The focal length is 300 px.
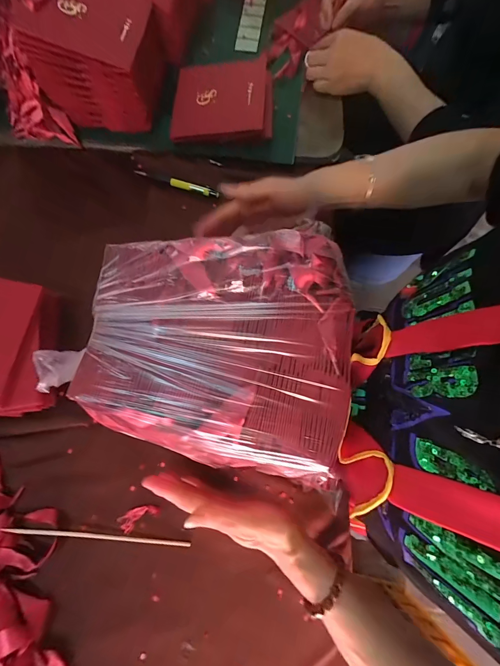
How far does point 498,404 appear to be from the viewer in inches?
5.94

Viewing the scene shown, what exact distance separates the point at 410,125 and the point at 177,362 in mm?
529

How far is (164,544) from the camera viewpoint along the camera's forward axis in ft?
1.108

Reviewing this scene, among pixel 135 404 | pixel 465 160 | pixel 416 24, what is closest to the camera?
pixel 135 404

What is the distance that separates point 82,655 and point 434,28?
1105 mm

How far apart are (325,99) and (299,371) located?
1.640 ft

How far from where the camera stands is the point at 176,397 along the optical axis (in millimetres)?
236

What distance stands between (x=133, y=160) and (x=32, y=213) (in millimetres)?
172

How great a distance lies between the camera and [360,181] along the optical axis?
1.092ft

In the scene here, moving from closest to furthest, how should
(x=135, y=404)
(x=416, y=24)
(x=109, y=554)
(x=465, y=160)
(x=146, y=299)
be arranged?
1. (x=135, y=404)
2. (x=146, y=299)
3. (x=465, y=160)
4. (x=109, y=554)
5. (x=416, y=24)

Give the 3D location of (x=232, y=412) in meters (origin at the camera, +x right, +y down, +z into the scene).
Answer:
(-0.014, 0.064, 0.235)

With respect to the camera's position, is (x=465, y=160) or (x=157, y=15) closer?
(x=465, y=160)

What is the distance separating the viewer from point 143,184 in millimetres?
453

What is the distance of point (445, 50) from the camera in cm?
60.1

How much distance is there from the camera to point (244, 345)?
24.9cm

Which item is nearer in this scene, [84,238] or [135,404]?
[135,404]

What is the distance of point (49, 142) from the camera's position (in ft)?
1.529

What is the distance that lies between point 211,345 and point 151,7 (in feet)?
1.701

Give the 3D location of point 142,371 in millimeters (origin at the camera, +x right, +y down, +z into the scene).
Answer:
(-87, 31, 240)

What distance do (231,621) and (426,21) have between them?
102.2cm

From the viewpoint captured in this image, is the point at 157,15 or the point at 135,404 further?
the point at 157,15

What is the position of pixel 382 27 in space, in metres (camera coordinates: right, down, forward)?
(0.258, -0.595, 0.576)

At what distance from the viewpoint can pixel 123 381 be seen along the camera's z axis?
0.237 m
